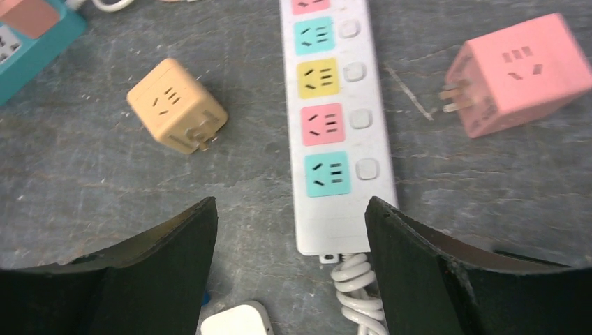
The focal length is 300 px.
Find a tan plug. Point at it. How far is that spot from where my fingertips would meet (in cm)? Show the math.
Where the fingertips would meet: pixel (291, 202), depth ≈ 15.0 cm
Tan plug: pixel (181, 114), depth ≈ 24.5 cm
Forward = object depth − fingertip depth = 24.5 − 15.0 = 9.5 cm
Right of the fingertips ≈ -9.0 cm
Down from the fingertips ≈ -6.0 cm
Total distance = √(forward² + right² + down²) = √(9.5² + (-9.0)² + (-6.0)²) = 14.4 cm
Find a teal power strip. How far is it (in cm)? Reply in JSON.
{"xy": [27, 54], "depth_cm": 34.0}
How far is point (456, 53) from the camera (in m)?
0.269
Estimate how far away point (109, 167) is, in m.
0.316
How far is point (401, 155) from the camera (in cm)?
26.0
